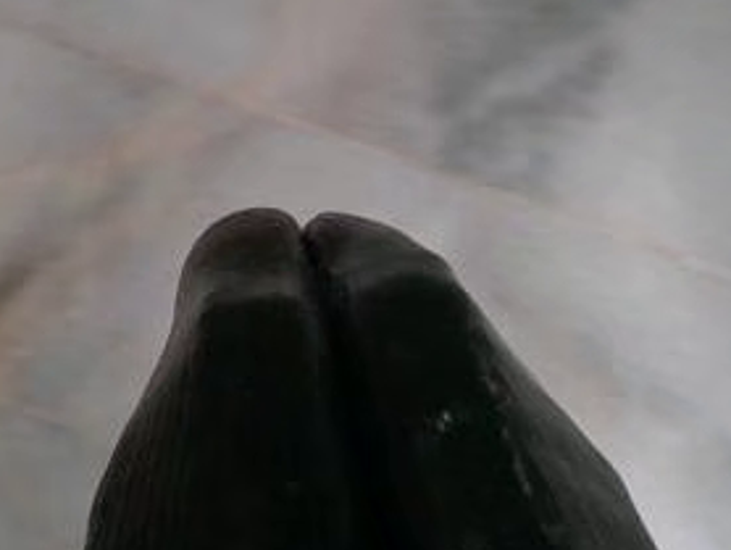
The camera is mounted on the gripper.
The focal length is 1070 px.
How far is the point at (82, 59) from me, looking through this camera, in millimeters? 716 millimeters
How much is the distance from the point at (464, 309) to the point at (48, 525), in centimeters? 63.7 centimeters
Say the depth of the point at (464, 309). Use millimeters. 77 millimeters
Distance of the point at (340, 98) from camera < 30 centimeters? no
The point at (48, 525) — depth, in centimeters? 65.9 centimeters
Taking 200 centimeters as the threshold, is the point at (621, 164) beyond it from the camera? no
